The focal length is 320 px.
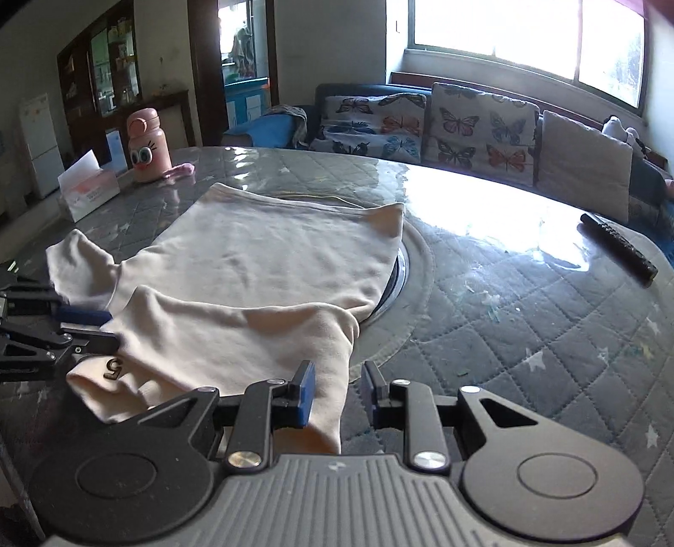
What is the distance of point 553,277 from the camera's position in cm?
29.4

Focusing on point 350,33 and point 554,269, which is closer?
point 554,269

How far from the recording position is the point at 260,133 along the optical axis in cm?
144.3

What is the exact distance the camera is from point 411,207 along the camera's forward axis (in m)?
0.411

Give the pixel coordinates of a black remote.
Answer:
(619,249)

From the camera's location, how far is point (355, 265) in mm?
311

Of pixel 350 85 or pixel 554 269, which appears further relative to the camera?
pixel 350 85

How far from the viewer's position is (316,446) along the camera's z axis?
14.2 cm

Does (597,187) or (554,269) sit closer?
(554,269)

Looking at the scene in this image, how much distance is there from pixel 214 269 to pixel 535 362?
313 mm

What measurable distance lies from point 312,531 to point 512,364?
0.745 feet

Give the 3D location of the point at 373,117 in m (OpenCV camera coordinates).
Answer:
(0.205, -0.878, 1.616)

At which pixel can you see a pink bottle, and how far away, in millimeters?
[147, 145], 502 millimeters

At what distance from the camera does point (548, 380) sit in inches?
7.67

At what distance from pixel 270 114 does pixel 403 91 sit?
0.779 m

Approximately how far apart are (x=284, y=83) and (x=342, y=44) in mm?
516

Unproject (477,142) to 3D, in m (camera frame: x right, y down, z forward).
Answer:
(0.736, -0.702, 1.450)

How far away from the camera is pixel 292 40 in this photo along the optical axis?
172.7cm

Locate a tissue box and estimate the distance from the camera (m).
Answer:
(89, 187), 0.450 m

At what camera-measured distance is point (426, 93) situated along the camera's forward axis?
1546 millimetres
